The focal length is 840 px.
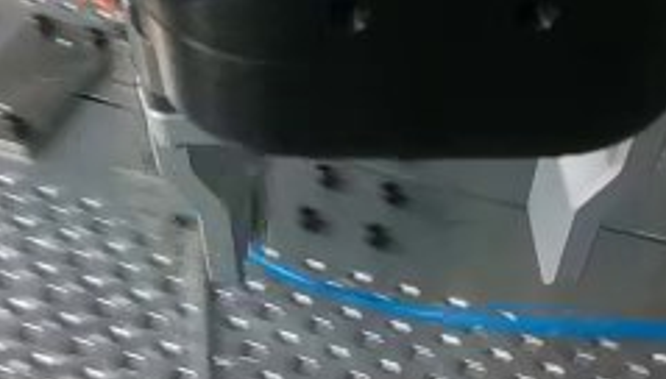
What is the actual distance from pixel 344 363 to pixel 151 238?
0.326 ft

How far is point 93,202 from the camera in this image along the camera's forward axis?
366mm

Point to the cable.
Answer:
(567,324)

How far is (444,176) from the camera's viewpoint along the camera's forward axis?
40.0cm

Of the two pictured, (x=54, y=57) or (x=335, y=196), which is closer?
(x=335, y=196)

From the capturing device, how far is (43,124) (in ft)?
1.29

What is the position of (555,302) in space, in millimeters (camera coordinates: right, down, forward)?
(92, 46, 347)

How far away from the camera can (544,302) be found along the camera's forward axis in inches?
13.64

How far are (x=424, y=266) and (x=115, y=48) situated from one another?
0.688ft

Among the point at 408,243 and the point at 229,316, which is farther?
the point at 408,243

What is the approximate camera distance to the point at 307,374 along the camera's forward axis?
31.0cm

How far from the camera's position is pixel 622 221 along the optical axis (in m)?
0.39

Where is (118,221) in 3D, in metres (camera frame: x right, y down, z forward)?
(-0.091, 0.014, 0.358)

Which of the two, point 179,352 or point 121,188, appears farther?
point 121,188

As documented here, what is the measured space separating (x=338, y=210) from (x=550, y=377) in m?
0.12

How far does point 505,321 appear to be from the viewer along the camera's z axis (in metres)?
0.34

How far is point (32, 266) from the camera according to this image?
0.34 m

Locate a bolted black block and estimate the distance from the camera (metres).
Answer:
[9, 73], 0.419 metres

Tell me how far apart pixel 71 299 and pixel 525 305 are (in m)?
0.18
